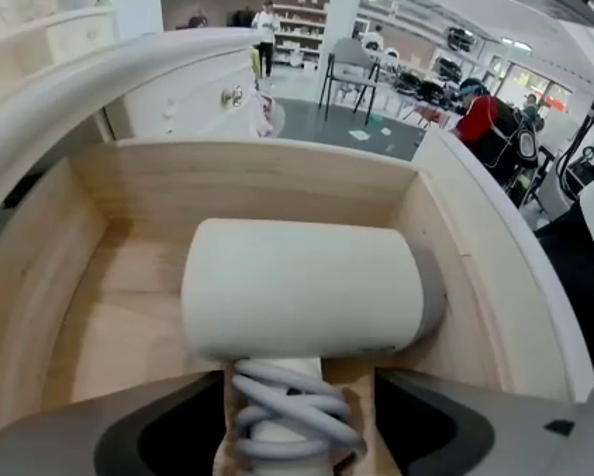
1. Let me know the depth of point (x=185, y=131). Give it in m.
0.222 m
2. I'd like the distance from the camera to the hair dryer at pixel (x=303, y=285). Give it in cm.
7.2 cm
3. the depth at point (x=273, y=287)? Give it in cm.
7.0 cm
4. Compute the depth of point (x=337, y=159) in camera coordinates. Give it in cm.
13.2 cm
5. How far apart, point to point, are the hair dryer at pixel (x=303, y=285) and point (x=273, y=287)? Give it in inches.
0.4 in
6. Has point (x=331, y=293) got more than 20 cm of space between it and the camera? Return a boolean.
false
